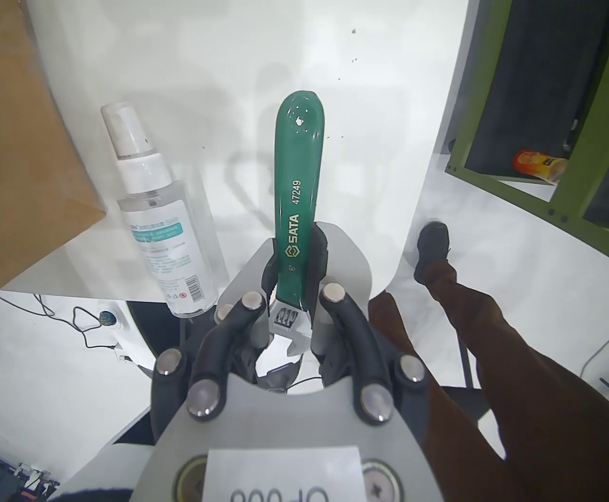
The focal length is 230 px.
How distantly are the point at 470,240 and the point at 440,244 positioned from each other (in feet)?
0.52

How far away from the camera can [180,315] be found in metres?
0.17

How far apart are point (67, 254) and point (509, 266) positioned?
1365 millimetres

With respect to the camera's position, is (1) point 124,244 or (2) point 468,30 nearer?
(1) point 124,244

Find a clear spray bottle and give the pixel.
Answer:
(160,215)

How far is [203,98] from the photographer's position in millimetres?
125

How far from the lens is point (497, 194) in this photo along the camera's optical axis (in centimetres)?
47.3

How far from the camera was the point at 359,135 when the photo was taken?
0.448 ft

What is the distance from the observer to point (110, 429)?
63.26 inches

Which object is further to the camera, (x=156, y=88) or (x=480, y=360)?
(x=480, y=360)

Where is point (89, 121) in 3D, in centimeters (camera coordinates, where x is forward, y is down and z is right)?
(13.0, -8.2, -13.8)

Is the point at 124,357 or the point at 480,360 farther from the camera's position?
the point at 124,357

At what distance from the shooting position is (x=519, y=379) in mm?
449

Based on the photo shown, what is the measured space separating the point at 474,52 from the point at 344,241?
2.775 feet

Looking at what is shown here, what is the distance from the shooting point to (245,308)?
85 mm

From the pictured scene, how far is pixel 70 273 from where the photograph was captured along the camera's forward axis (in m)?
0.20

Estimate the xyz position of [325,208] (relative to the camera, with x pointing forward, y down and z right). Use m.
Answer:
(0.162, -0.031, 0.014)

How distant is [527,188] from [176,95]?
43.07 inches

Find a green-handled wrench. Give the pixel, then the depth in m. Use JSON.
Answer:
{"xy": [297, 180], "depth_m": 0.106}
